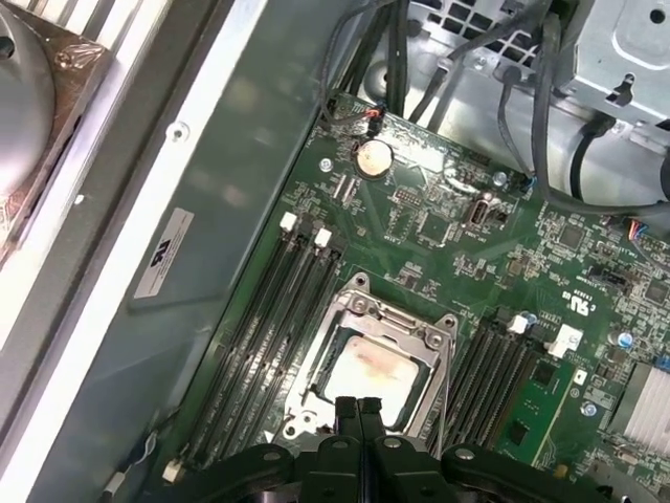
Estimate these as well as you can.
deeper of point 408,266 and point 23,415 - Point 408,266.
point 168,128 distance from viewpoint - 4 in.
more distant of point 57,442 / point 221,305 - Point 221,305.
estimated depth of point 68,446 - 5 in.
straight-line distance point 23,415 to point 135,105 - 3 in.
